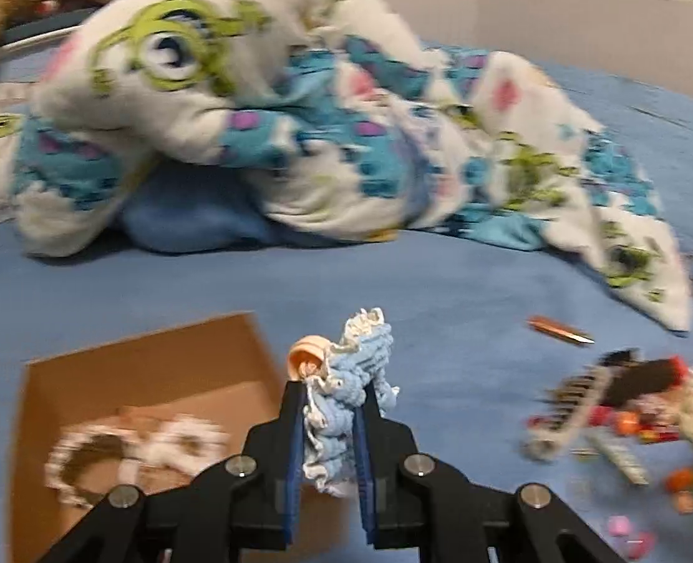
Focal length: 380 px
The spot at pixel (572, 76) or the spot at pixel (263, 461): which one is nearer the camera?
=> the spot at pixel (263, 461)
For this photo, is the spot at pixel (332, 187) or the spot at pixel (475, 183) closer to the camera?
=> the spot at pixel (332, 187)
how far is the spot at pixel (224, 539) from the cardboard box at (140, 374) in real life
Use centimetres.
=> 26.9 cm
